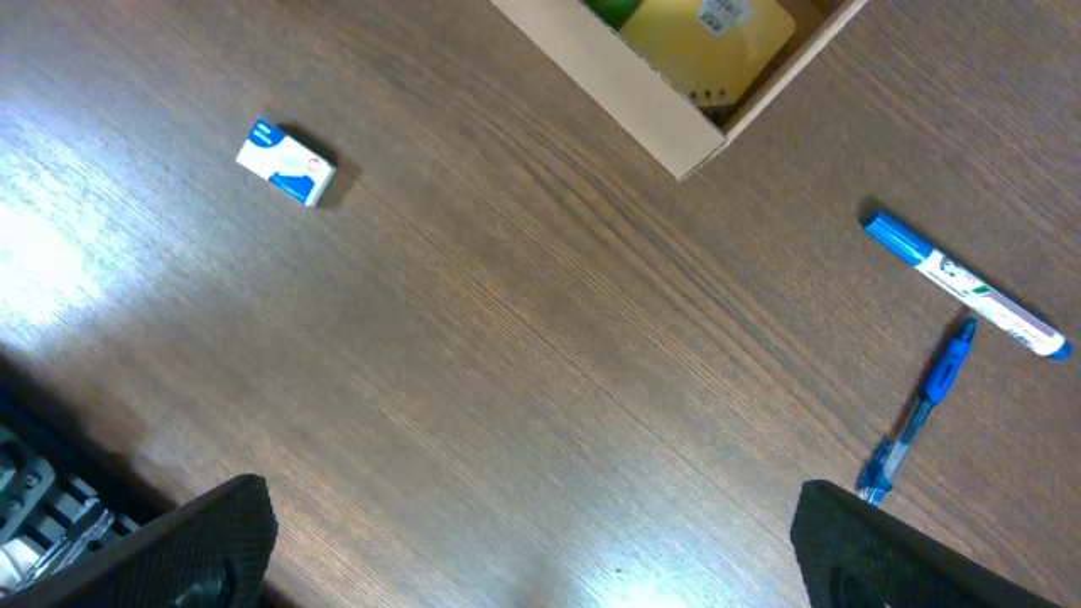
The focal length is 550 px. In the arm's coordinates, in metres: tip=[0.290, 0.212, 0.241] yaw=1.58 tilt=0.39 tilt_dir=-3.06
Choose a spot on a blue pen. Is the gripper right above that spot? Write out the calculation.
Blue pen: pixel (884, 463)
Where the gripper would land: (549, 341)
Error right in the picture ≈ 0.207 m
Error up in the picture ≈ -0.074 m
Picture right, in the arm's axes = (cos(yaw), sin(yaw)) = (cos(1.58), sin(1.58)) = (-0.009, 1.000)
Picture up, in the arm's axes = (-sin(yaw), cos(yaw)) = (-1.000, -0.009)
Move = error right × picture right + error up × picture up = 0.207 × (-0.009, 1.000) + (-0.074) × (-1.000, -0.009) = (0.072, 0.208) m
New position = tip + move = (0.290, 0.212) + (0.072, 0.208) = (0.362, 0.420) m
Distance to move = √(0.072² + 0.208²) = 0.220 m
Lined up (within 0.02 m)? 0.220 ≥ 0.02, so no
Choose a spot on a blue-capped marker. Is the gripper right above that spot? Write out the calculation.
Blue-capped marker: pixel (902, 242)
Where the gripper would land: (549, 341)
Error right in the picture ≈ 0.208 m
Error up in the picture ≈ 0.062 m
Picture right, in the arm's axes = (cos(yaw), sin(yaw)) = (cos(1.58), sin(1.58)) = (-0.009, 1.000)
Picture up, in the arm's axes = (-sin(yaw), cos(yaw)) = (-1.000, -0.009)
Move = error right × picture right + error up × picture up = 0.208 × (-0.009, 1.000) + 0.062 × (-1.000, -0.009) = (-0.064, 0.207) m
New position = tip + move = (0.290, 0.212) + (-0.064, 0.207) = (0.226, 0.419) m
Distance to move = √((-0.064)² + 0.207²) = 0.217 m
Lined up (within 0.02 m)? 0.217 ≥ 0.02, so no
